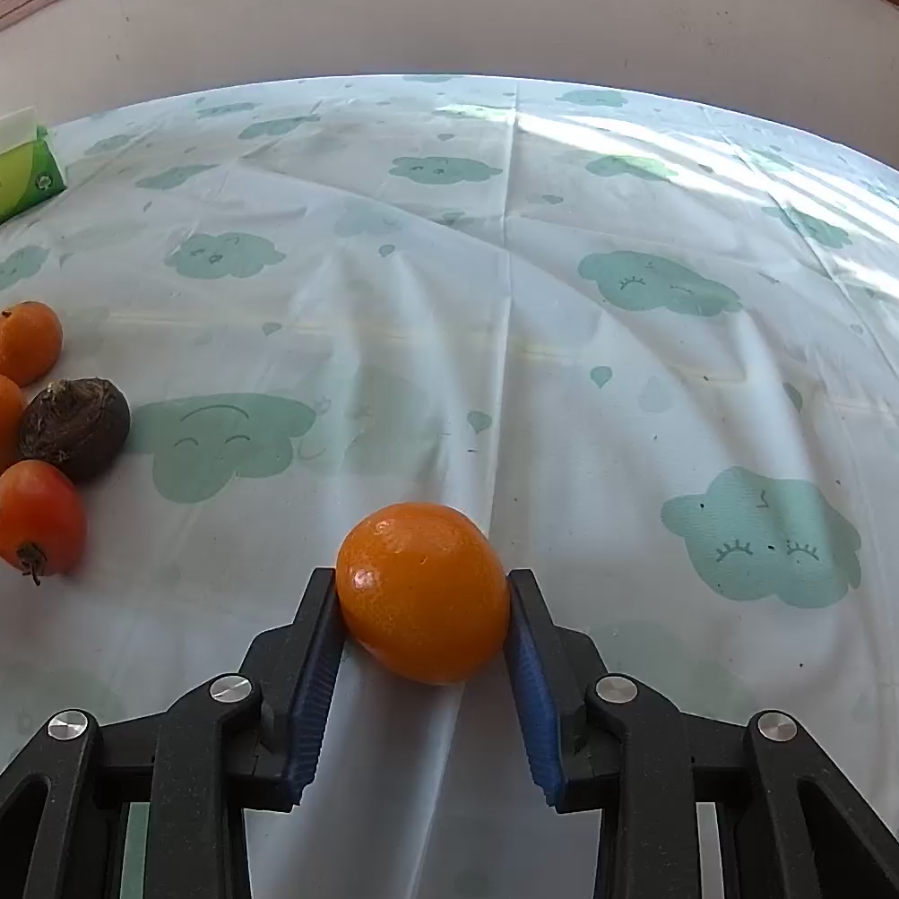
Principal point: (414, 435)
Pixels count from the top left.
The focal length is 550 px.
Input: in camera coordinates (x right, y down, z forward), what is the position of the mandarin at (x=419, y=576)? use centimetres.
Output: (0.0, 2.6, 10.2)
